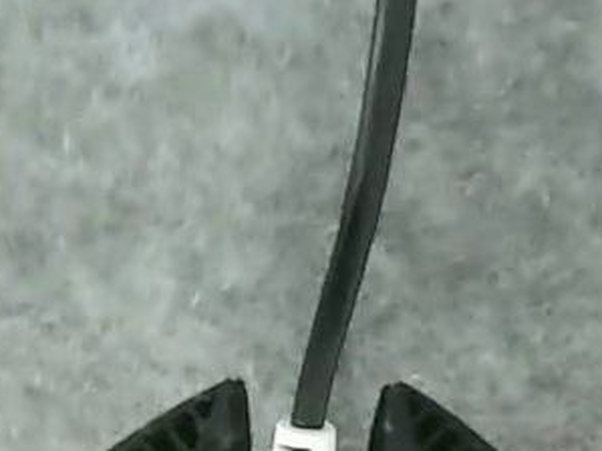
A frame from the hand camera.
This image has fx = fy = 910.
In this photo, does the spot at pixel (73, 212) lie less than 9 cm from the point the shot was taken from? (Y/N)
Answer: N.
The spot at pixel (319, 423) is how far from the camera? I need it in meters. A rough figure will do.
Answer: 0.15 m.
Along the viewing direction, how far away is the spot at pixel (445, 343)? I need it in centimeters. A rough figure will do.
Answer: 15 cm.
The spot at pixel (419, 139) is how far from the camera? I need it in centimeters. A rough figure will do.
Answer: 14 cm.
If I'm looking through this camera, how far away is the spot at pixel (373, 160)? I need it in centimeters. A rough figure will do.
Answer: 14 cm.
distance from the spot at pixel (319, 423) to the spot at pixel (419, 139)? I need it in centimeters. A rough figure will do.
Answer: 5 cm.
